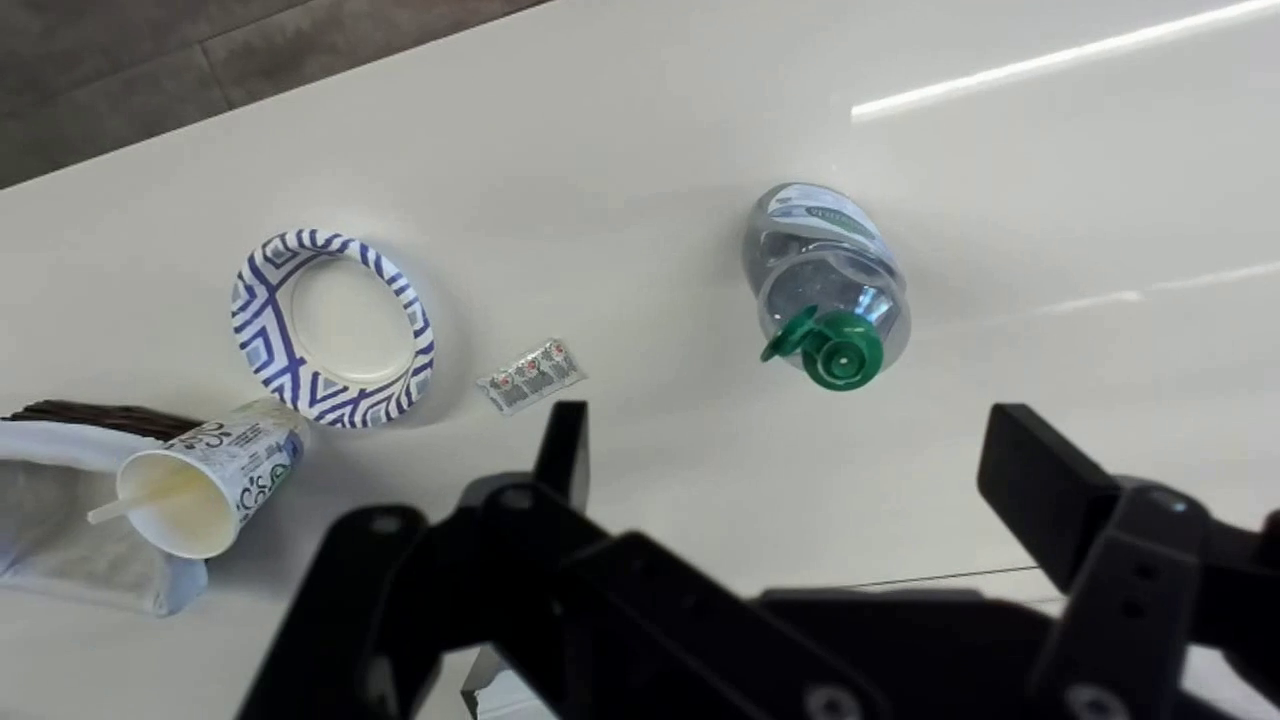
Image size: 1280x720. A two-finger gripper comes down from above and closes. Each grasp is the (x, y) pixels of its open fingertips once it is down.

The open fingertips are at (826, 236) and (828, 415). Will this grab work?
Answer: Yes

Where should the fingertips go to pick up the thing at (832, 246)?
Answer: [[797, 397], [931, 304]]

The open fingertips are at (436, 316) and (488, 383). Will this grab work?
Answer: No

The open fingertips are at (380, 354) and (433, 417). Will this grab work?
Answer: Yes

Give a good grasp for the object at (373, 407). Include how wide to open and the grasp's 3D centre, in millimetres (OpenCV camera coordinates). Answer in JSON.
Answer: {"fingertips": [[272, 224], [317, 283]], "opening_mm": 51, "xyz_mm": [-260, -80, 542]}

